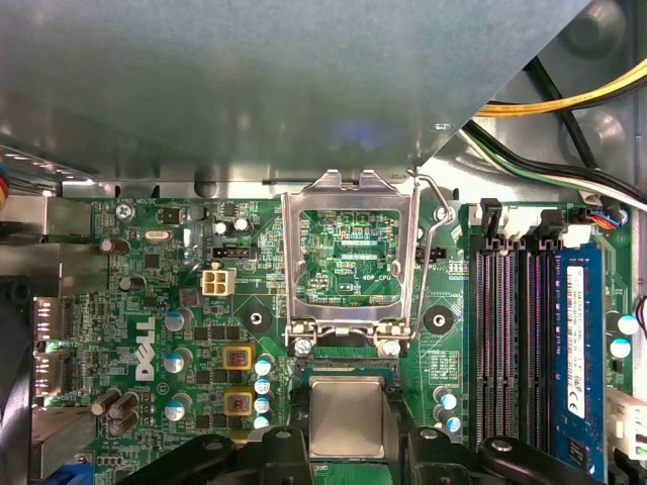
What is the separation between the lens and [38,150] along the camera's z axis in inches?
4.93

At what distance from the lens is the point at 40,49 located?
64mm

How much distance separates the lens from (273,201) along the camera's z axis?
0.550 ft

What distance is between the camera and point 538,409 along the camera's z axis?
0.158m

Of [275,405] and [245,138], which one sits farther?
[275,405]

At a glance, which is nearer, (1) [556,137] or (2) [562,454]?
(2) [562,454]

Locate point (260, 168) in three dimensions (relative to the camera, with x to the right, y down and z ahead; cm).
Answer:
(-2.4, -2.9, 14.9)

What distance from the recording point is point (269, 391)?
0.529ft

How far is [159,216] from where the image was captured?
16.7 cm

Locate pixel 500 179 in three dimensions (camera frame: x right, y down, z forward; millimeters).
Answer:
(77, -30, 174)

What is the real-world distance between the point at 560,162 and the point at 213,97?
15.9 centimetres

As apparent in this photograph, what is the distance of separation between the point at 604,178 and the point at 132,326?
20.3 centimetres

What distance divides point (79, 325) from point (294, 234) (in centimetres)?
10.0

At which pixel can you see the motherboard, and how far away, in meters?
(152,263), 0.167 meters

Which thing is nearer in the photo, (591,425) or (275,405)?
(591,425)

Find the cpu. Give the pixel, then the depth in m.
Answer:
(347,414), 0.158 m

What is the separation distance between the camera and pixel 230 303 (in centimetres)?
16.6

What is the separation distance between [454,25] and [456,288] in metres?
0.126

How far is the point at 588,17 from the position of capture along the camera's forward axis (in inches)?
7.05
